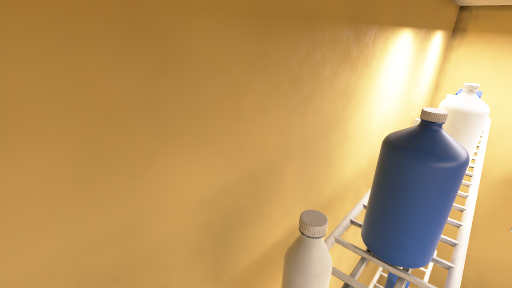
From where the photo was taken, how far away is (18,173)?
23.8 centimetres

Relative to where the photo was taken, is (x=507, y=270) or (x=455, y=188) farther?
(x=507, y=270)

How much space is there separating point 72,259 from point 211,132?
0.732 ft

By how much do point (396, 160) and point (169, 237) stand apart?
41.6 cm

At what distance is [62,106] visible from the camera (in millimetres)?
249

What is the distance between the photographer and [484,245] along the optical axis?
2.107m

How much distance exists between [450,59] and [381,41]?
1481mm

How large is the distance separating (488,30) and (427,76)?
0.585 meters

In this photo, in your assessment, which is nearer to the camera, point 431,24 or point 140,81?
point 140,81

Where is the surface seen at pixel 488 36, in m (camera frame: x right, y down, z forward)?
(1.506, -0.696, 1.758)

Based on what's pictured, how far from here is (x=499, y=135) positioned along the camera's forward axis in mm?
1862

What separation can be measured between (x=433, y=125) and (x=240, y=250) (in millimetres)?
441

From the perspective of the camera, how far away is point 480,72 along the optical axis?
1.834 metres

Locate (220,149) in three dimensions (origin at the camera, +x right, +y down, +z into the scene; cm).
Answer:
(-5.6, 0.9, 42.7)

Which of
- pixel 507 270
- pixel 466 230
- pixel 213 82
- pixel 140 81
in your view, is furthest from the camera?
pixel 507 270

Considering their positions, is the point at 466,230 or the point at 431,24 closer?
the point at 466,230

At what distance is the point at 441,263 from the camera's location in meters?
0.586

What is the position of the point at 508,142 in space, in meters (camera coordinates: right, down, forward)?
(1.714, -0.010, 1.842)

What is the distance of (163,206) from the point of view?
0.373 metres

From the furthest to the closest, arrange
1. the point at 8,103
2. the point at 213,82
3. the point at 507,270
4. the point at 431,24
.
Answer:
1. the point at 507,270
2. the point at 431,24
3. the point at 213,82
4. the point at 8,103

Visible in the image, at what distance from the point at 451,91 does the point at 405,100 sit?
3.038ft

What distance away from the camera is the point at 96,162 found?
0.287 meters

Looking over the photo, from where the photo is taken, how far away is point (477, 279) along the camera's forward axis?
2.208 meters
